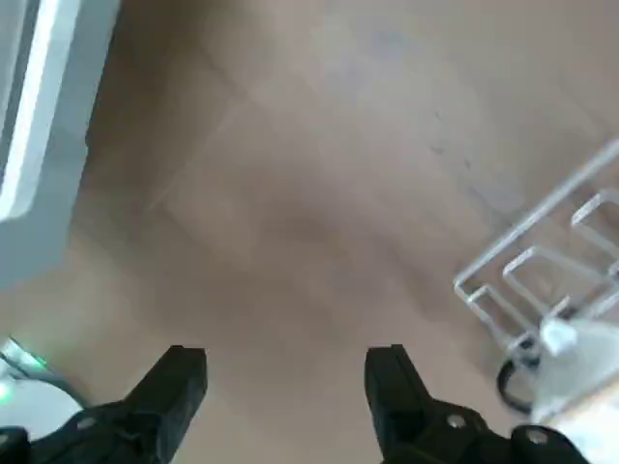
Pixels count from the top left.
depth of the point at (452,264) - 43 cm
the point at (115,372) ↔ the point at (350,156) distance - 44 cm
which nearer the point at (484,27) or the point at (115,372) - the point at (484,27)
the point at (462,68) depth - 37 cm
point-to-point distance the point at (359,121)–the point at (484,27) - 15 cm
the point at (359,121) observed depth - 40 cm
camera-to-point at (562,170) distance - 39 cm
